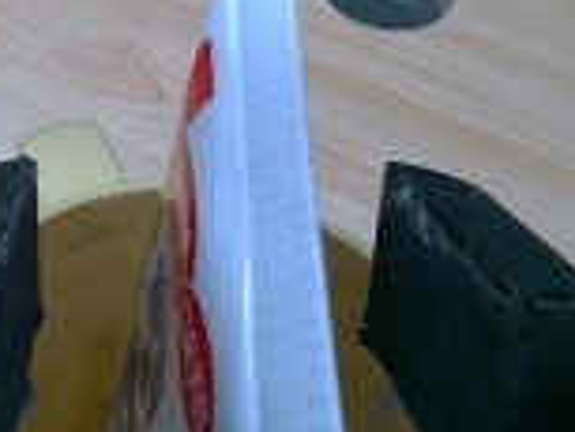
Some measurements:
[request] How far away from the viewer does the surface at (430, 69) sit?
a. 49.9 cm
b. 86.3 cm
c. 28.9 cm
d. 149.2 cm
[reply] c. 28.9 cm
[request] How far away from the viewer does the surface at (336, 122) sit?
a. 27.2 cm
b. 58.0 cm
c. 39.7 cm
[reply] a. 27.2 cm
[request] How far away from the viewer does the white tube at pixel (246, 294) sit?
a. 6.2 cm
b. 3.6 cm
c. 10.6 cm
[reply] a. 6.2 cm
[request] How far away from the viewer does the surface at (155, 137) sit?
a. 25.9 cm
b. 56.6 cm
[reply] a. 25.9 cm
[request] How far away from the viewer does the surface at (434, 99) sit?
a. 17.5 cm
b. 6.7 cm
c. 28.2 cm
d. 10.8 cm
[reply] c. 28.2 cm
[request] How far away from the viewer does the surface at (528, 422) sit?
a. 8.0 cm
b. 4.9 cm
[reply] a. 8.0 cm
